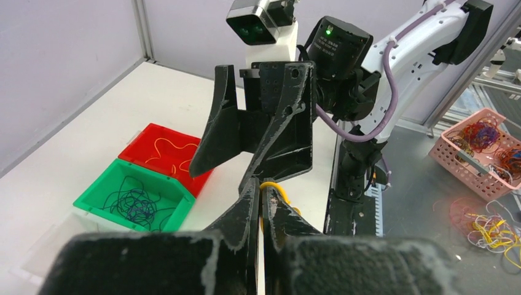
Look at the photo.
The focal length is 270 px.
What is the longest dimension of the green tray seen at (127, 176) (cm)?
18.6 centimeters
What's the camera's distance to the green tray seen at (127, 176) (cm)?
56.7 centimeters
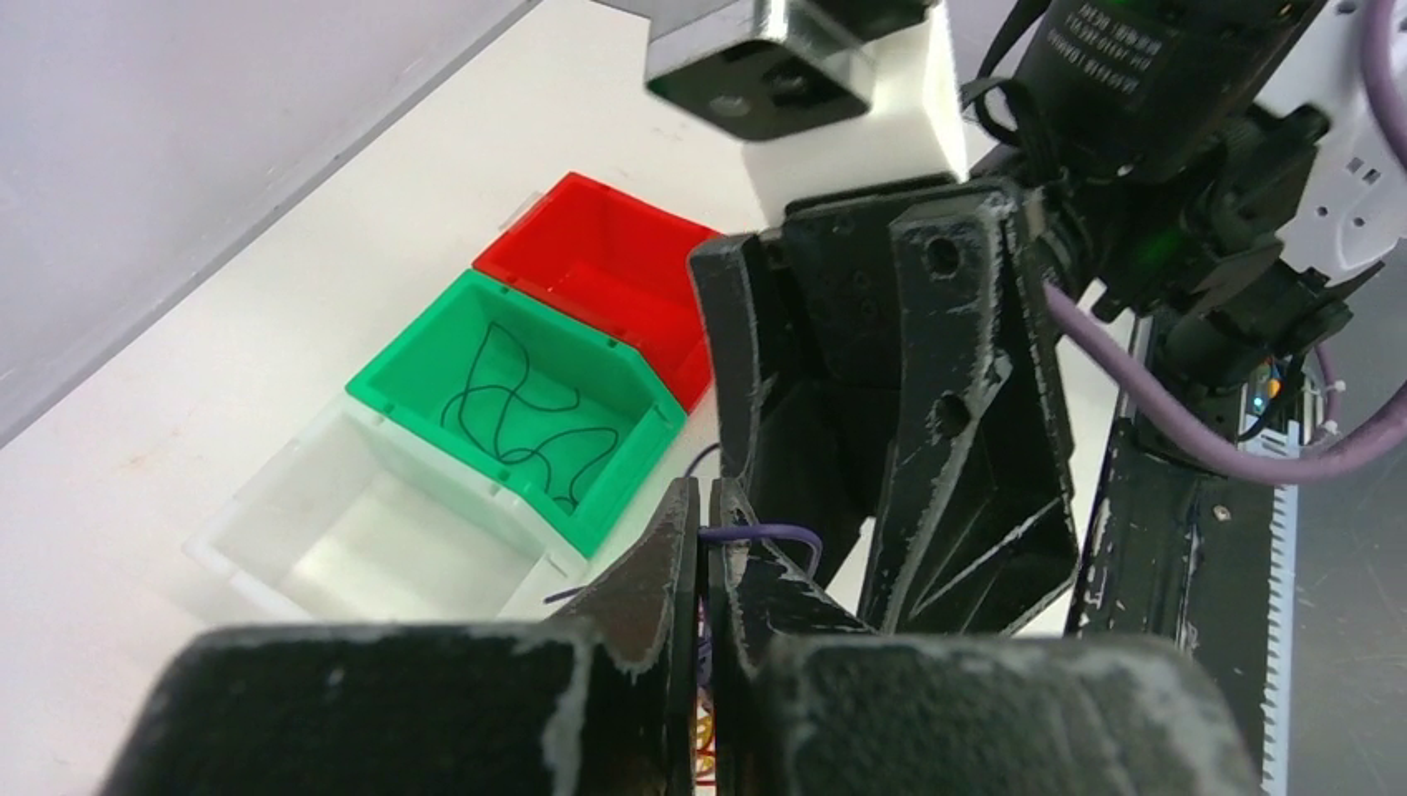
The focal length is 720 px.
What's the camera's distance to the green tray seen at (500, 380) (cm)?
53.9 centimeters
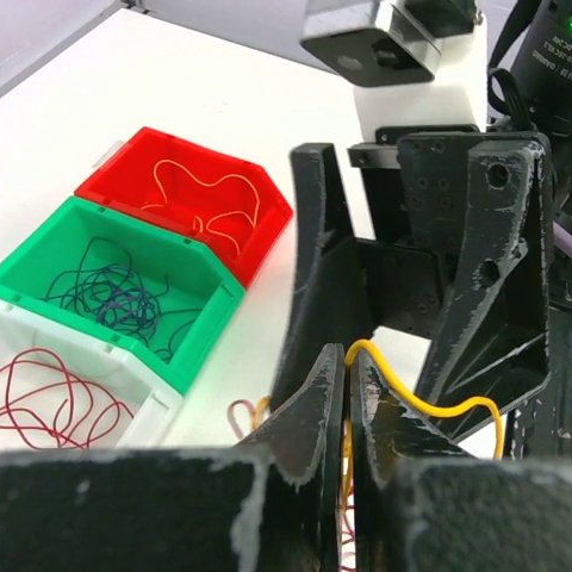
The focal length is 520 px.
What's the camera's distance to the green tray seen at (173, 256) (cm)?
48.3 centimeters
